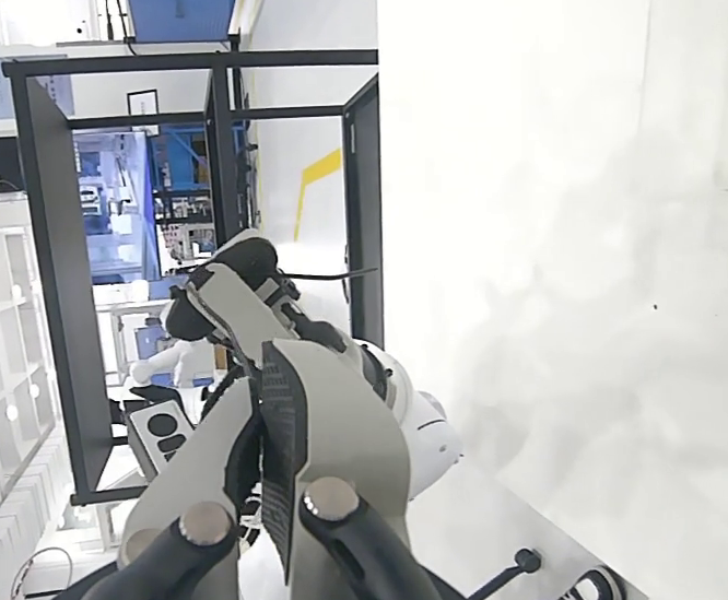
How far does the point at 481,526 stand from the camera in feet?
4.833

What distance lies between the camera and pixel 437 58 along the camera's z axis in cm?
48.5

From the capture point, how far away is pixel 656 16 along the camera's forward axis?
0.918 feet

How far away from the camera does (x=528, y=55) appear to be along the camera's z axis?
1.227ft

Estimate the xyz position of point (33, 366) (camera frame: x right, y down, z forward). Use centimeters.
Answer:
(-350.7, 73.8, 509.9)

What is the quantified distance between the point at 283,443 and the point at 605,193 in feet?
0.913

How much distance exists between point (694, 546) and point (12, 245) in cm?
589.9

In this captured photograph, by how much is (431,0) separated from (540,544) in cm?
117.0

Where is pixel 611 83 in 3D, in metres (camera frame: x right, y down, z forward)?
(0.133, -0.115, 0.310)

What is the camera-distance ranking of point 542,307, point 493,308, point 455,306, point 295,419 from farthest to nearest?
point 455,306 → point 493,308 → point 542,307 → point 295,419

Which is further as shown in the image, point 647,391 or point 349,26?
point 349,26

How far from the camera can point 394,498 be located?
0.306 ft

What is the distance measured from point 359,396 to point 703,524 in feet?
0.828

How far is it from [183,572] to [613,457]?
309 mm

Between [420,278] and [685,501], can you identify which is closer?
[685,501]

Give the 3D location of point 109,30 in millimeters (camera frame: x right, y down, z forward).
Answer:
(-2212, -2350, 4445)

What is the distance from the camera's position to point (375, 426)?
9.8 cm

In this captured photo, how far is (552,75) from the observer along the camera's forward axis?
35.4 centimetres

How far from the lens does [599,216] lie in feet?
1.068

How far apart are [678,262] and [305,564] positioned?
0.262 m

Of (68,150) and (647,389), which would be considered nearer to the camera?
(647,389)

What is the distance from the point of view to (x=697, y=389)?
0.270m

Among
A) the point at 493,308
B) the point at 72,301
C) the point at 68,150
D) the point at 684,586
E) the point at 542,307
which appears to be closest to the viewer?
the point at 684,586
